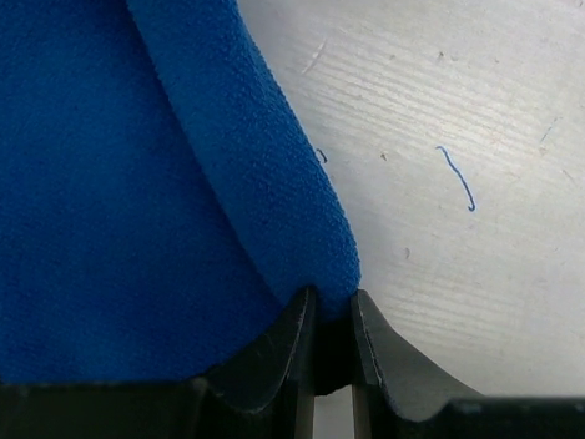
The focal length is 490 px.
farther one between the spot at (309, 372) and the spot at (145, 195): the spot at (145, 195)
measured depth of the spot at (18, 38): 0.144 meters
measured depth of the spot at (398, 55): 0.155 meters
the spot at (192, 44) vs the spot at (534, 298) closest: the spot at (192, 44)
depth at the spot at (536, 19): 0.151 meters
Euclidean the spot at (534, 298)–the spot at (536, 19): 0.091 meters
